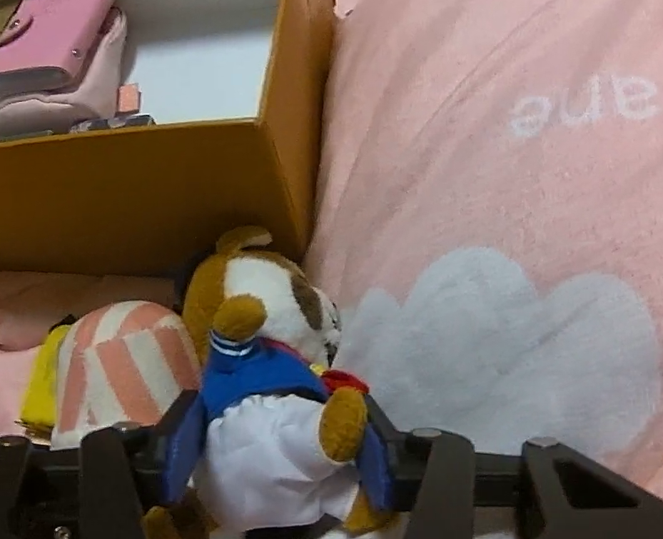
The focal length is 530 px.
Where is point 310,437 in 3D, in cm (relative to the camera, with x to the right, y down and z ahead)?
(-0.4, 3.8, 11.9)

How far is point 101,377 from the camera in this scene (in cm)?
16.2

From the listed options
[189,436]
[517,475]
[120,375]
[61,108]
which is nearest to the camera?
[517,475]

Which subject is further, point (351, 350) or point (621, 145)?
point (351, 350)

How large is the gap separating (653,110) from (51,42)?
32.4cm

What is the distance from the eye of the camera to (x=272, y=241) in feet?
0.730

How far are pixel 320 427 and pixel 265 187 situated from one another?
9.7 cm

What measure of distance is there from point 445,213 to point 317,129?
11.2cm

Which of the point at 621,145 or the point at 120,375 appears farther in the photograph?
the point at 120,375

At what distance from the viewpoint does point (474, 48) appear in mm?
184

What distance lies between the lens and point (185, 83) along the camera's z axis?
32.5 centimetres

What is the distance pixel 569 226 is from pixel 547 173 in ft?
0.060

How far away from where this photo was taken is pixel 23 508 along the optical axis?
0.207 ft

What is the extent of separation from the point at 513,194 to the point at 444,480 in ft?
0.278

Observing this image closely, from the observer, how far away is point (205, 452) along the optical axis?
0.402 ft

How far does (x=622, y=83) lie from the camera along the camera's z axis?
12.9cm

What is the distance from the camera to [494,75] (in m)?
0.165

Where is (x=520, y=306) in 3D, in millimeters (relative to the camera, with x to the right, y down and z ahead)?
(46, 9, 124)

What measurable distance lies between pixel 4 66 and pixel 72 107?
59mm

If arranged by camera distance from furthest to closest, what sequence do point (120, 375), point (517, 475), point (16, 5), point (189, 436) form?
point (16, 5)
point (120, 375)
point (189, 436)
point (517, 475)

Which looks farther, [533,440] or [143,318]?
[143,318]

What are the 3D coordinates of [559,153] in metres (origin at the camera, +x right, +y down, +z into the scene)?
(0.061, -0.031, 0.132)

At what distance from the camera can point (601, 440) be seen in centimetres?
9.2
